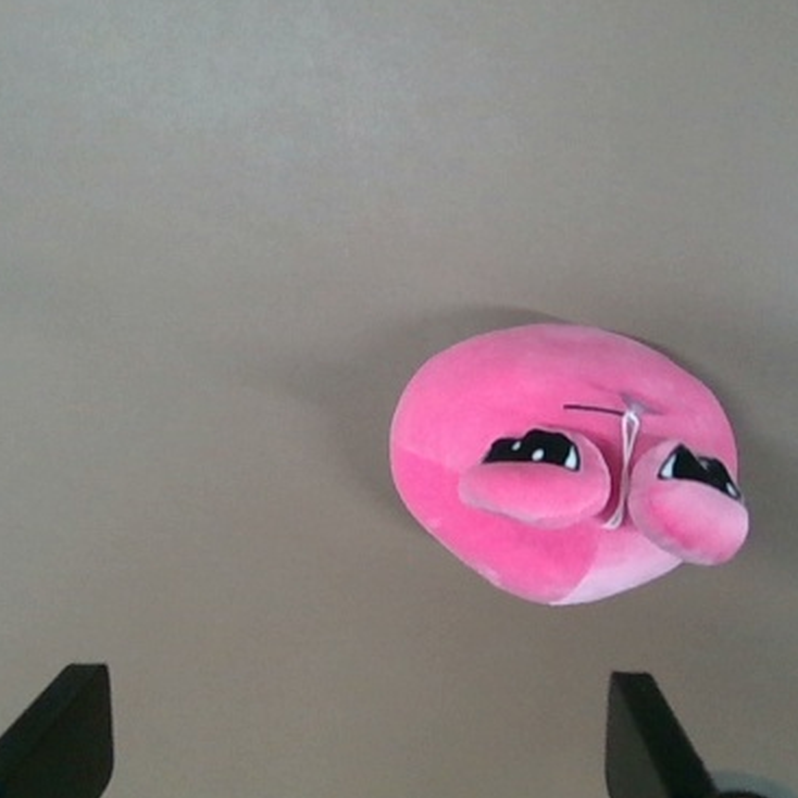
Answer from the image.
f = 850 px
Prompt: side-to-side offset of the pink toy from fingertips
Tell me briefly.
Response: Should be 7.3 cm to the right.

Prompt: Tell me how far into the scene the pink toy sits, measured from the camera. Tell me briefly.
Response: Somewhere near 35.3 cm.

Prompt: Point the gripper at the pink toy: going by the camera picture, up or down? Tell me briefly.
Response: Up, in the camera frame.

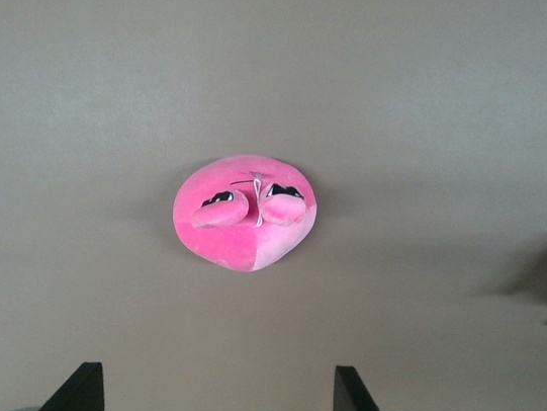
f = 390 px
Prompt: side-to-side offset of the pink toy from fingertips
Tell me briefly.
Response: Should be 1.2 cm to the right.

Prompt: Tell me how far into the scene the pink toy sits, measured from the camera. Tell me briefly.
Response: Somewhere near 40.3 cm.

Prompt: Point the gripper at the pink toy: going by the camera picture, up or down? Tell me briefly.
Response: Up, in the camera frame.

